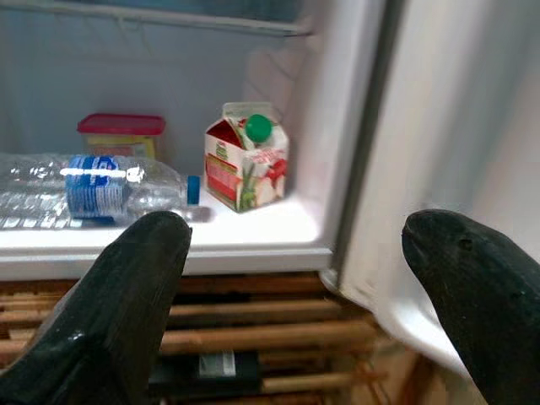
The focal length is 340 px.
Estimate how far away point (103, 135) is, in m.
0.38
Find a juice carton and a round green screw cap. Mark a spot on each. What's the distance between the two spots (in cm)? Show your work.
Juice carton: at (246, 145), depth ≈ 34.1 cm
Round green screw cap: at (257, 124), depth ≈ 34.8 cm
Difference in the image plane ≈ 2.5 cm
Depth difference = 34.8 - 34.1 = 0.7 cm
Total distance = sqrt(difference in the image plane^2 + depth difference^2) = sqrt(2.5^2 + 0.7^2) = 2.6 cm
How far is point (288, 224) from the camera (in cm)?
35.1
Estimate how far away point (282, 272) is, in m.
0.34
